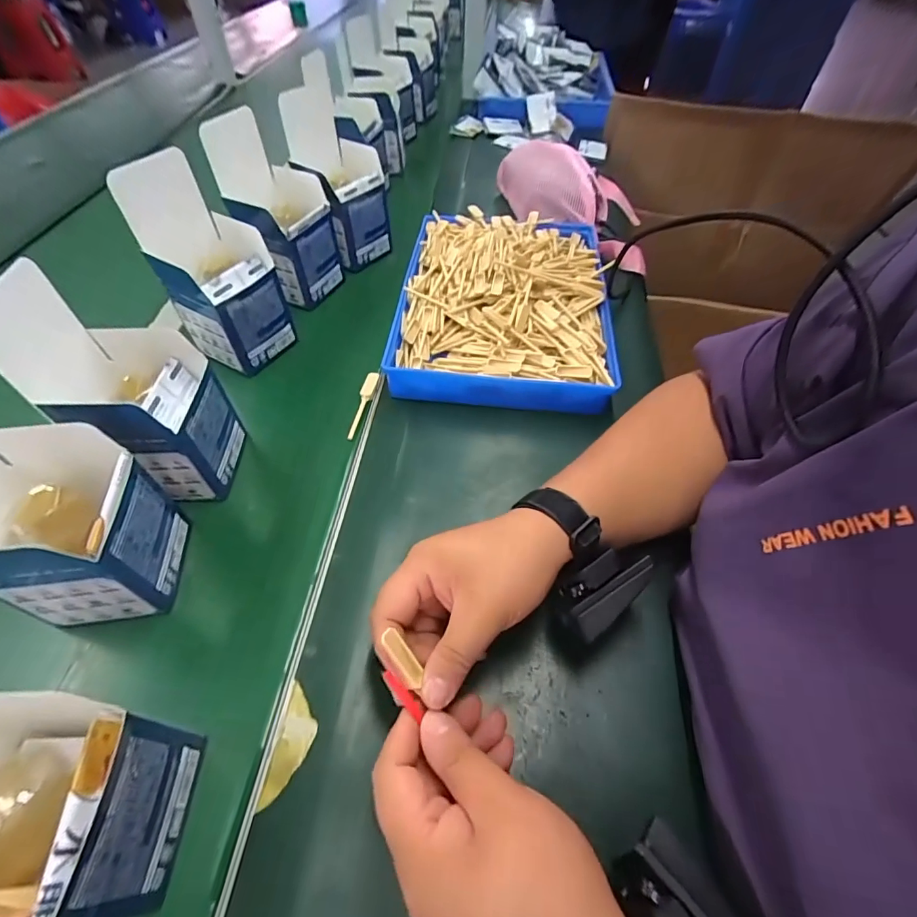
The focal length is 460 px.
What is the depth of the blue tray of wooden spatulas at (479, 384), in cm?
54.0
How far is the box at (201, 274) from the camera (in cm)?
46.1
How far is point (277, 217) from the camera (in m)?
0.49
